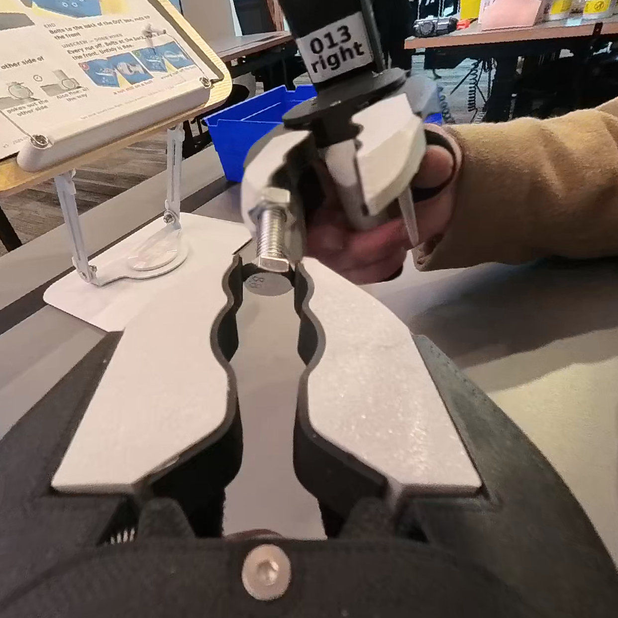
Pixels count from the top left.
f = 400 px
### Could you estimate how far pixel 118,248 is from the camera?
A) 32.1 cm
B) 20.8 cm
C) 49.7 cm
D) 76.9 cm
C

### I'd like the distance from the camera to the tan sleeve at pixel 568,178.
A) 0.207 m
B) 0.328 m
B

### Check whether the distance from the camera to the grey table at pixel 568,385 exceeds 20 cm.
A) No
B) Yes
B

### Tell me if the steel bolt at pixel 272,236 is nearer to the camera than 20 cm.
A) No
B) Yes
B

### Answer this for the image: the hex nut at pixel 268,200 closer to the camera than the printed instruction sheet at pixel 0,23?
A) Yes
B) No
A

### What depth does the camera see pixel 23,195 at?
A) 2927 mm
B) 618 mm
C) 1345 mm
A

